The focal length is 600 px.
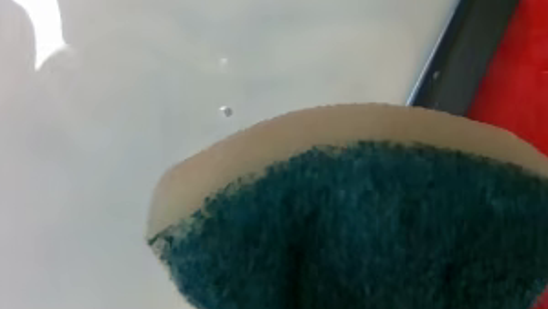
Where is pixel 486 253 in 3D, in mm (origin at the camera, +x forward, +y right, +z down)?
(77, 29, 13)

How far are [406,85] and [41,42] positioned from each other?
0.432 ft

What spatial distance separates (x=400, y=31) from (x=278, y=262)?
0.551 ft

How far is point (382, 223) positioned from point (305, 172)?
0.46 inches

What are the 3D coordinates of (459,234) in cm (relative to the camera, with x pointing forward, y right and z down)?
(7.6, 2.5, 1.1)

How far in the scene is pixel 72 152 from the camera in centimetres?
22.7

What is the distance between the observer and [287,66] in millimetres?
227

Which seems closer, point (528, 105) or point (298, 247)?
point (298, 247)

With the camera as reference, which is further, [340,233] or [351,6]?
[351,6]

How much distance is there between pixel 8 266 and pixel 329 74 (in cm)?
13.6

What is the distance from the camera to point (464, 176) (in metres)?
0.075

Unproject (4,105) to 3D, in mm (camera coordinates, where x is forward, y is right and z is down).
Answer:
(224, -91, -17)

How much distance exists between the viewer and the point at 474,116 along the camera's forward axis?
0.233 metres

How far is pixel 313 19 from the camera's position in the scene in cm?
22.5

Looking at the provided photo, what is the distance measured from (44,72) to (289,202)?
17.2cm

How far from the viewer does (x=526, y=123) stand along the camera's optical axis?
9.23 inches

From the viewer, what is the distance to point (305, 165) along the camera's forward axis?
0.075 meters

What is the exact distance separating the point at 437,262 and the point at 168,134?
6.45 inches

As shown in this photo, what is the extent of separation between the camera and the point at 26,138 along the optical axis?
22.6cm

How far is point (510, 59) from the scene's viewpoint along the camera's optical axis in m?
0.231

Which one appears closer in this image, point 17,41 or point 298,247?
point 298,247
